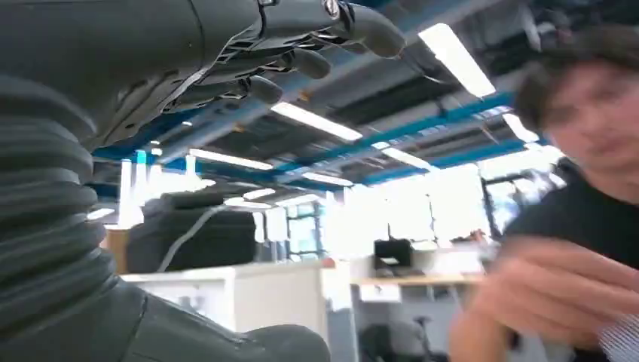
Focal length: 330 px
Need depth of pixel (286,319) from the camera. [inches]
~23.7 in.
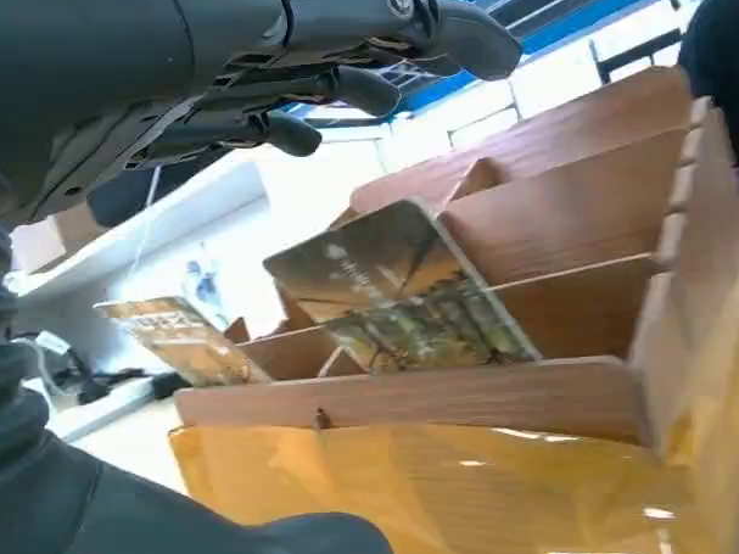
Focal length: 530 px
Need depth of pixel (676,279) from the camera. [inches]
~4.8 in.
